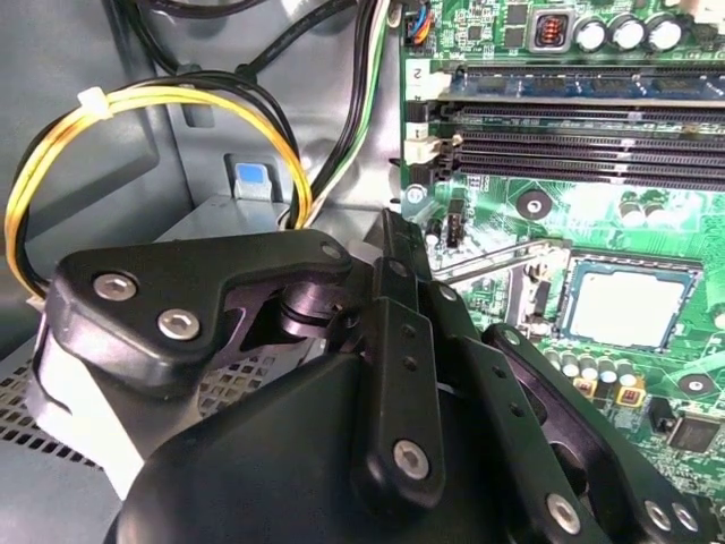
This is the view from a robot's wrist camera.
If you measured from the camera, would point x=48, y=500 or point x=398, y=118 be closer? Reply in plain English. -> Of point x=48, y=500 and point x=398, y=118, the camera is closer to point x=48, y=500.
Compare the depth of point x=28, y=244 and point x=351, y=200; which is closer to the camera? Reply in plain English. -> From the camera's viewpoint, the closer of point x=28, y=244 and point x=351, y=200 is point x=28, y=244.
camera to point x=327, y=265 distance pls
Reply in plain English. -> Looking through the camera, point x=327, y=265 is about 107 mm away.
Let me know the depth of point x=75, y=231. Reply in plain English. -> Measured from the camera, point x=75, y=231 is 164 mm away.
For this image, determine the depth of point x=532, y=146. Reply in plain English. -> Seen from the camera, point x=532, y=146 lies at a depth of 148 mm.
